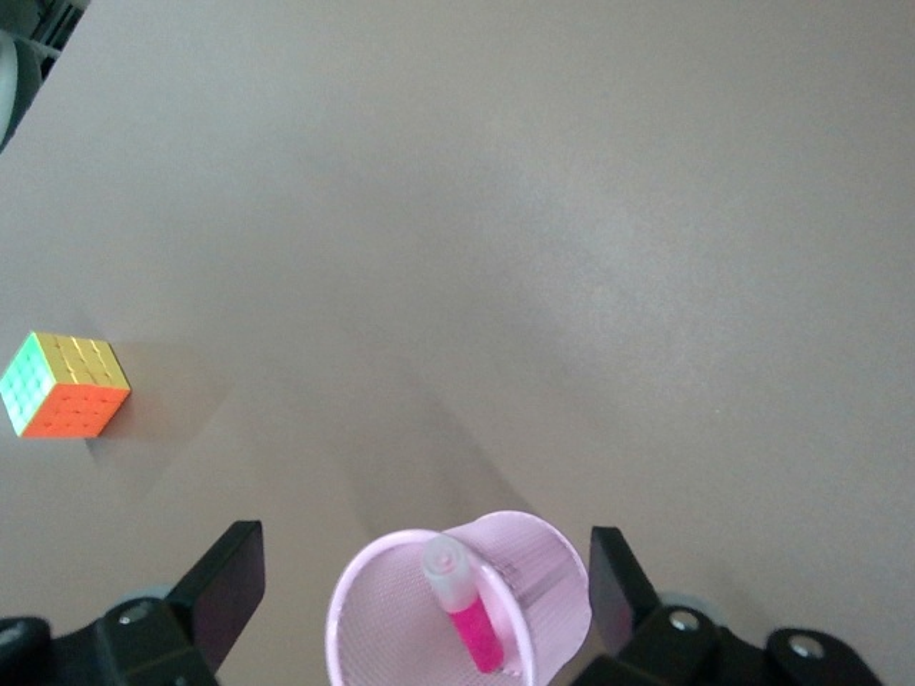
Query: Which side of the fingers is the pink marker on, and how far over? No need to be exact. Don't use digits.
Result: Thirteen millimetres to the right.
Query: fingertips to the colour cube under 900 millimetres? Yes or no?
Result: Yes.
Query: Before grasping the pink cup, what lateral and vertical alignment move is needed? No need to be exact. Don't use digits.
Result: Fifty millimetres to the right / forty-two millimetres down.
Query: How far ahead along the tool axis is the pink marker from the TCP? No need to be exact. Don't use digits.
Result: Fifty-one millimetres.
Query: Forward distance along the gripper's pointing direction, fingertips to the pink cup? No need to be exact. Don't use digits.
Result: Eighty-one millimetres.
